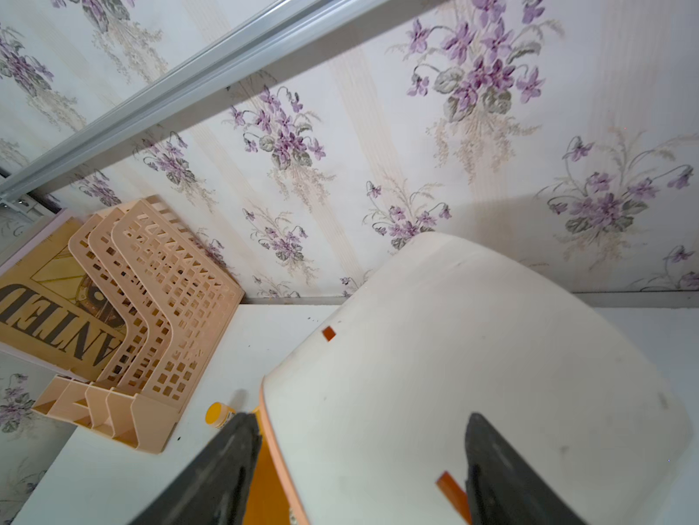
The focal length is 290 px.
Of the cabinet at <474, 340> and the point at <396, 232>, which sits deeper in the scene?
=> the point at <396, 232>
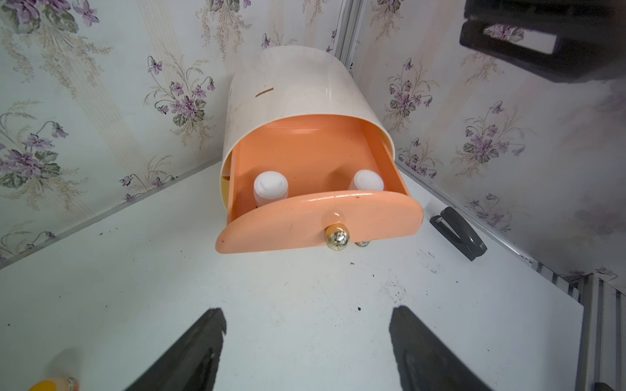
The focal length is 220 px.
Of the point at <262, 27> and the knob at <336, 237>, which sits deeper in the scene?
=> the point at <262, 27>
